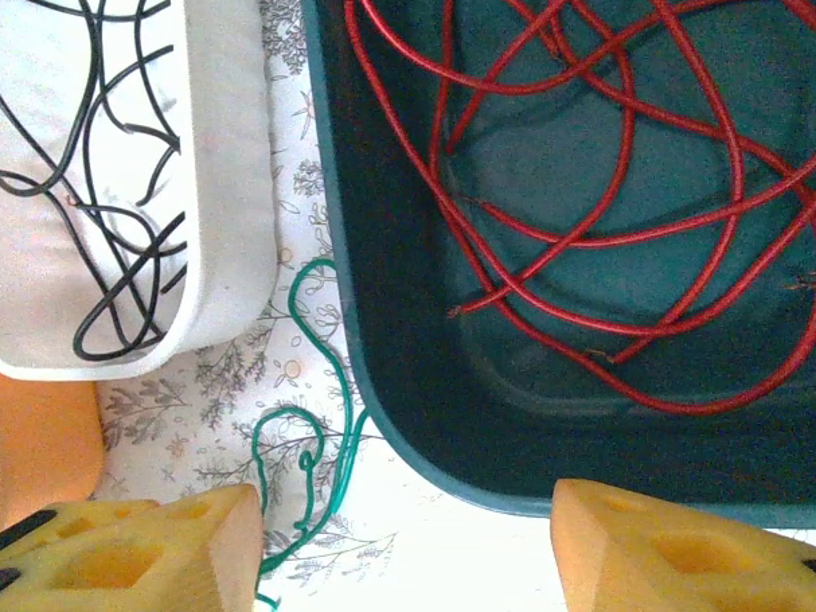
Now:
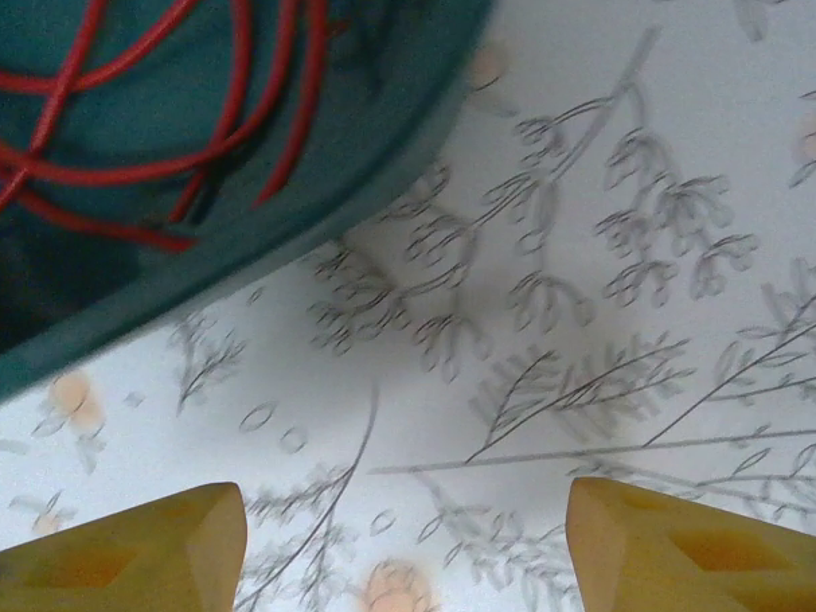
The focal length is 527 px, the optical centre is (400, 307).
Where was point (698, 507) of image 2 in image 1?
on the gripper
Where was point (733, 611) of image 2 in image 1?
on the gripper
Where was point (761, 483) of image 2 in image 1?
out of view
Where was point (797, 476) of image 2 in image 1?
out of view
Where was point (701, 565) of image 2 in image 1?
on the gripper
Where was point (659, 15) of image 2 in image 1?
out of view
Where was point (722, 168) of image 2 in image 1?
out of view
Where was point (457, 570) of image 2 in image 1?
out of view
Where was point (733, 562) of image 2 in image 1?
on the gripper
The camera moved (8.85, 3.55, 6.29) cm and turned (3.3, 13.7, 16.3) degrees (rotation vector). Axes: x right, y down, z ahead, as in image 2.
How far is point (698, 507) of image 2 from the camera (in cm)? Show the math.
In image 1: it moves with the camera, so can't triangulate
Estimated depth ≈ 7.7 cm
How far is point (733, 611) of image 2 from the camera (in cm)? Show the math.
In image 1: it moves with the camera, so can't triangulate
Estimated depth ≈ 5.5 cm
